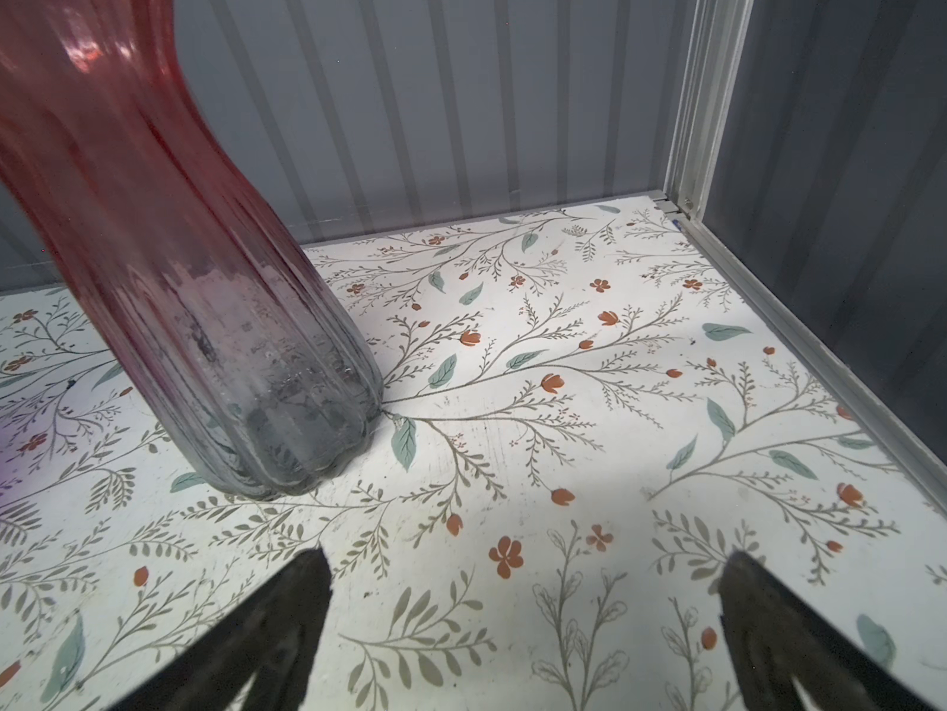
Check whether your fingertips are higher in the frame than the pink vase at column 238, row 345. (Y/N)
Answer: N.
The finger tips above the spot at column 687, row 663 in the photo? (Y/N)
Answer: Y.
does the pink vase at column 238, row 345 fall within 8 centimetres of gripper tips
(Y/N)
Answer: N.
